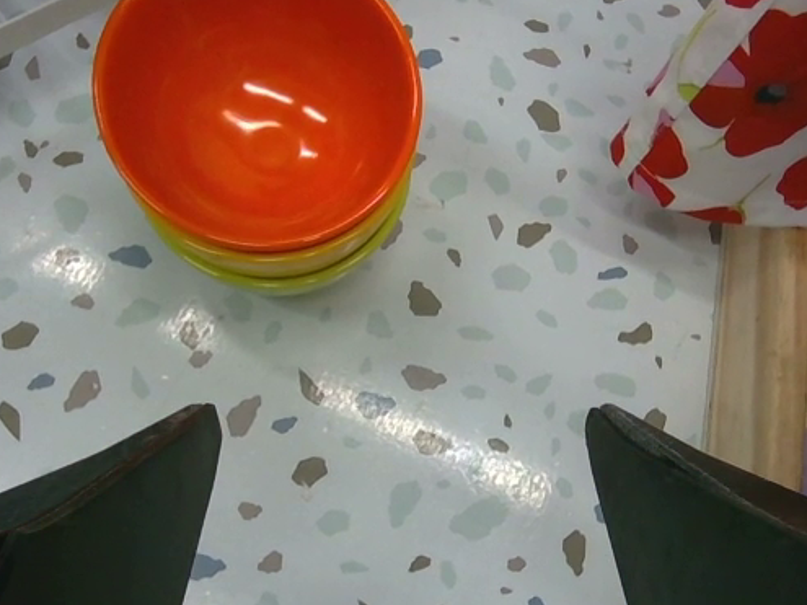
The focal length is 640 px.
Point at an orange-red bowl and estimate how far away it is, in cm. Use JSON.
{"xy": [256, 85], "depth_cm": 24.7}
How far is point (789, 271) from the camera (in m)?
0.284
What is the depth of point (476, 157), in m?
0.338
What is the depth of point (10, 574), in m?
0.073
